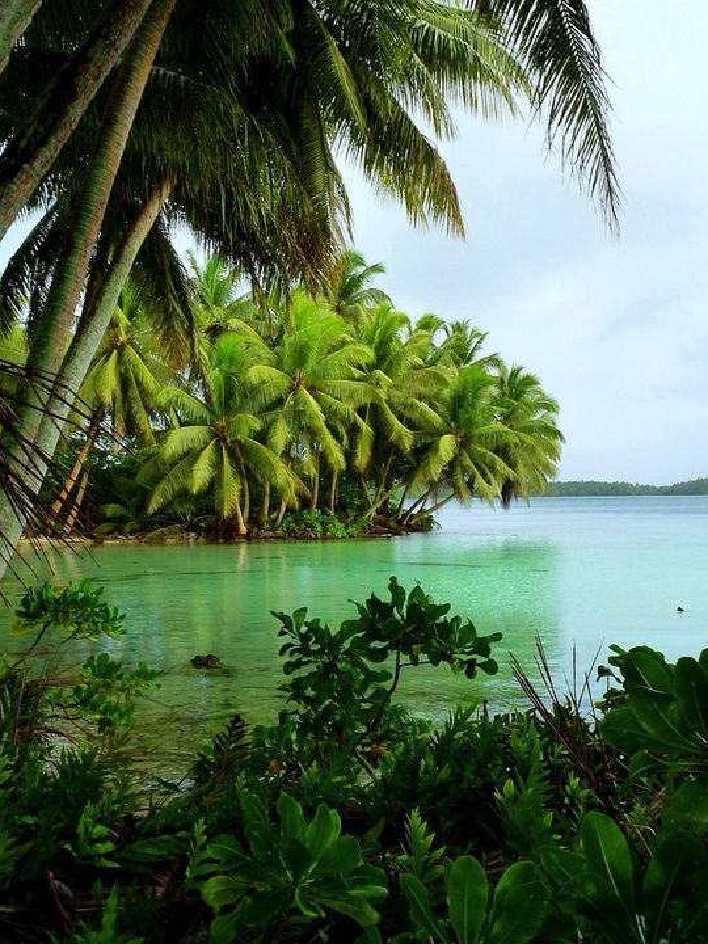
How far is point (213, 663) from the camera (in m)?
6.31
